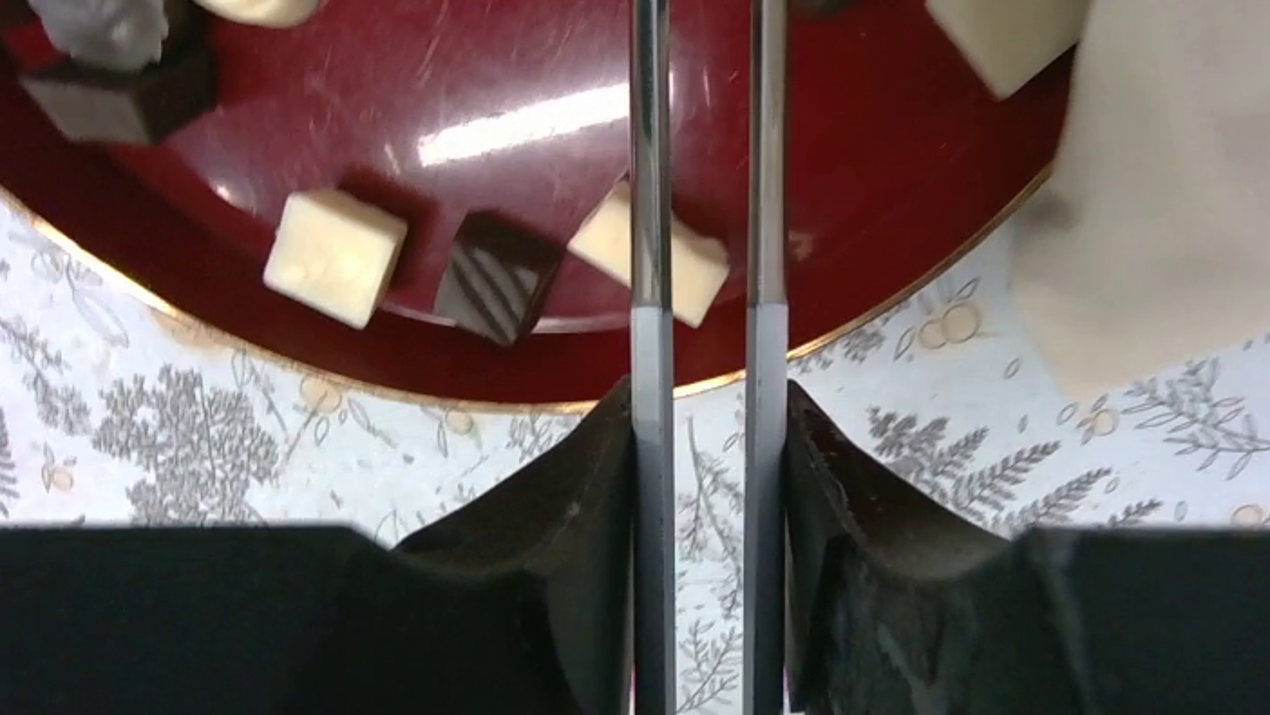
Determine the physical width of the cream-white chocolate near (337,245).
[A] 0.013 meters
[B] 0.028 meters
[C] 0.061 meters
B
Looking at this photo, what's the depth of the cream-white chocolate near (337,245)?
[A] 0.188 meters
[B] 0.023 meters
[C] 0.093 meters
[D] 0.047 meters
A
